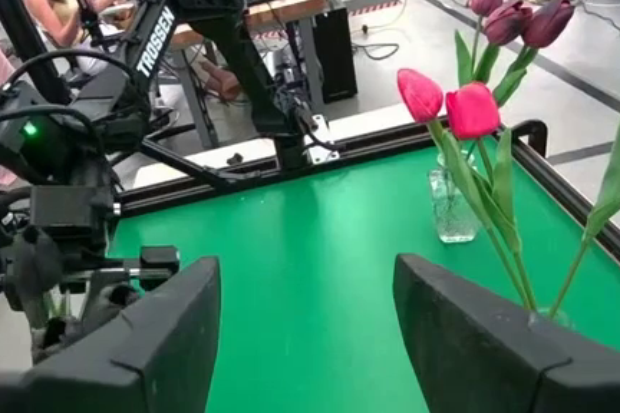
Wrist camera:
end effector tip to the green flower stem at column 586, row 241 distance: 40 cm
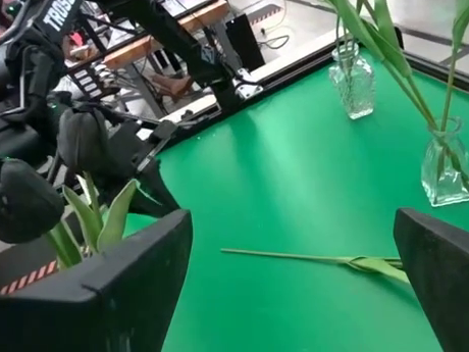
end effector tip to the slim vase at column 448, row 174 distance: 38 cm
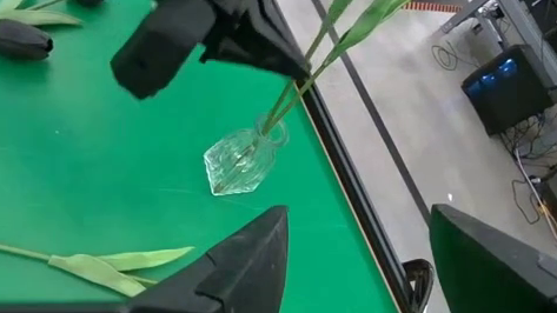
end effector tip to the small dark bud at column 18, row 41 distance: 40 cm
